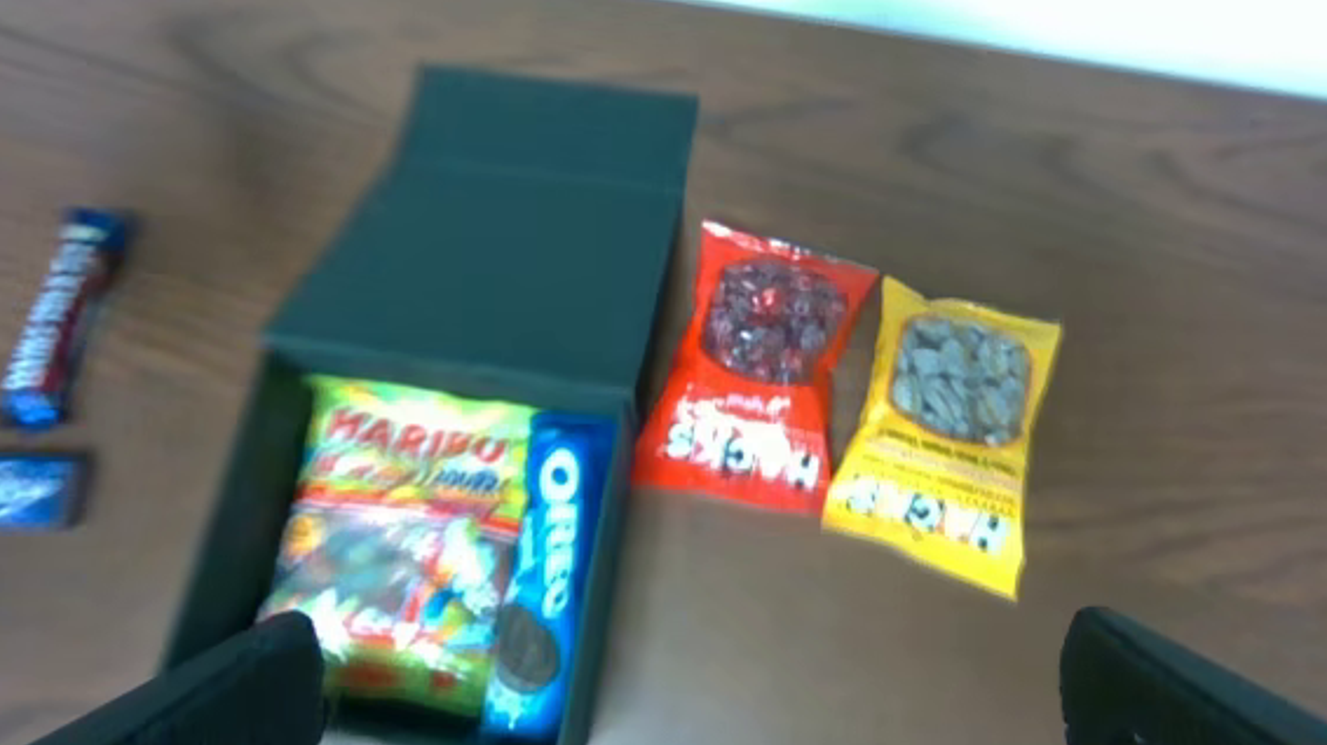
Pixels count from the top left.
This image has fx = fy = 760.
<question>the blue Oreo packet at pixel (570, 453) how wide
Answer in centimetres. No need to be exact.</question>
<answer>4 cm</answer>
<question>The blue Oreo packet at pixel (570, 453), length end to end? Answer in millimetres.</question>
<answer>165 mm</answer>
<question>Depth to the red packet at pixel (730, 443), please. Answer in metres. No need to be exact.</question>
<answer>0.44 m</answer>
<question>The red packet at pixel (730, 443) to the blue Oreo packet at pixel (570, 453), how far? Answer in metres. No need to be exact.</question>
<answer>0.09 m</answer>
